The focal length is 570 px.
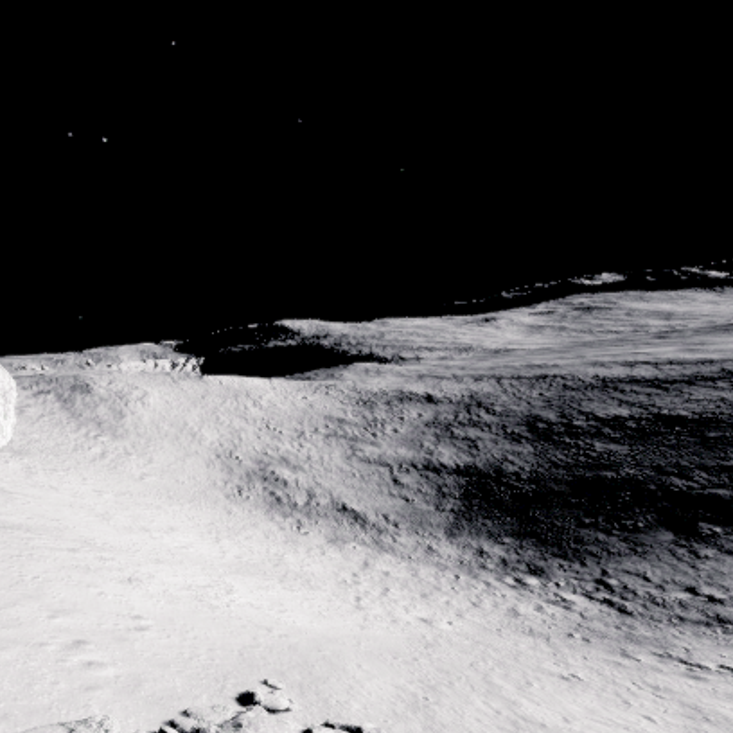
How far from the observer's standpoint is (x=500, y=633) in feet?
90.2

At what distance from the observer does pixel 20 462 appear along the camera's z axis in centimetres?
4047

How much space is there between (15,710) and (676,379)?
8733 centimetres

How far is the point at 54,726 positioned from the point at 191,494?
40948 mm

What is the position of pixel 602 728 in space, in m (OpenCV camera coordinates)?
(5.99, 9.49, 16.05)

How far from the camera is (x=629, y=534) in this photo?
42245mm

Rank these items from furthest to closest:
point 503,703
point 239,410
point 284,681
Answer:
point 239,410
point 503,703
point 284,681

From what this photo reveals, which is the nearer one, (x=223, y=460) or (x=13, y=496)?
(x=13, y=496)

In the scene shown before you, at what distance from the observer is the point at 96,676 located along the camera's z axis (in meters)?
11.1

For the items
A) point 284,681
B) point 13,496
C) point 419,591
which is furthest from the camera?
point 419,591

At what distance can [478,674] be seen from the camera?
1988cm

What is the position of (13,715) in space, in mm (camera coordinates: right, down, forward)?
(-5791, 5755, 8802)

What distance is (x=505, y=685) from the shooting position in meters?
19.1

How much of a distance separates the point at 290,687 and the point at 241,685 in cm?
141

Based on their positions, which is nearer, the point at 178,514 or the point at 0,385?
the point at 178,514

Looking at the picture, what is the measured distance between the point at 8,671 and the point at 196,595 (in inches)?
386

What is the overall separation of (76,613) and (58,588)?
5.81 feet

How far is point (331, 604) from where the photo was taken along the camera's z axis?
26.1 m

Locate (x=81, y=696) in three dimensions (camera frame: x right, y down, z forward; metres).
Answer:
(-5.31, 6.16, 10.14)

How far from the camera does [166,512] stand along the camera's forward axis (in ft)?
134

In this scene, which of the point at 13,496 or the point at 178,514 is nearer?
the point at 13,496

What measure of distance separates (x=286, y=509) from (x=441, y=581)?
1730 centimetres

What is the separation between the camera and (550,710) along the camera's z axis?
56.4 ft
